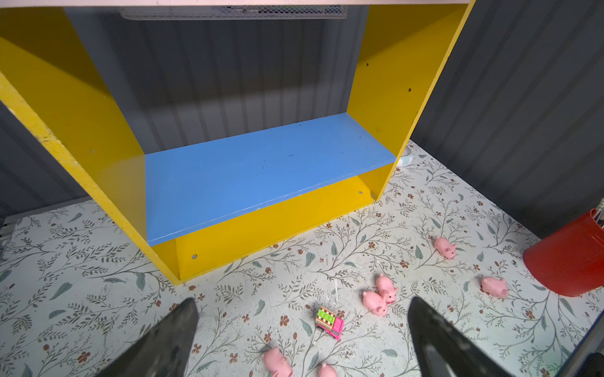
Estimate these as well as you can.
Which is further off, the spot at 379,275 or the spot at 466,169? the spot at 466,169
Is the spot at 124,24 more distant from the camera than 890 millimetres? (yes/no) no
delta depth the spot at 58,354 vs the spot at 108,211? approximately 81 millimetres
